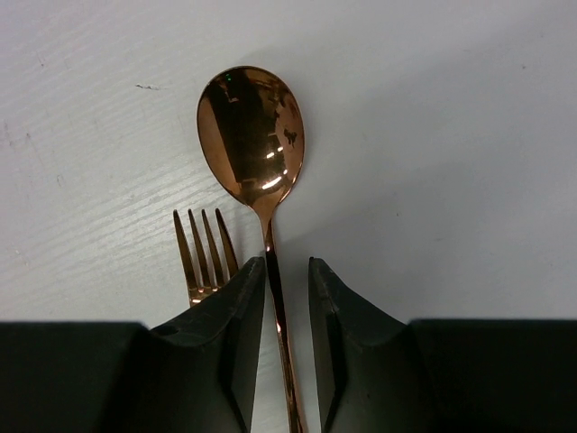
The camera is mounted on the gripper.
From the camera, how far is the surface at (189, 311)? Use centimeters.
It's 8.8 centimeters away.

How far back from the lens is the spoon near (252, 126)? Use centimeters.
About 13.3 centimeters.

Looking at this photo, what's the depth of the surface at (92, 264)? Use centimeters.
15.2 centimeters or so.

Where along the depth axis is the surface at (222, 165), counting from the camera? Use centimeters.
It's 13.6 centimeters away.

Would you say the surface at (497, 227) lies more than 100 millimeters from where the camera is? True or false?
true

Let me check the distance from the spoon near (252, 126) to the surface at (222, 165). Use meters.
That's roughly 0.019 meters.

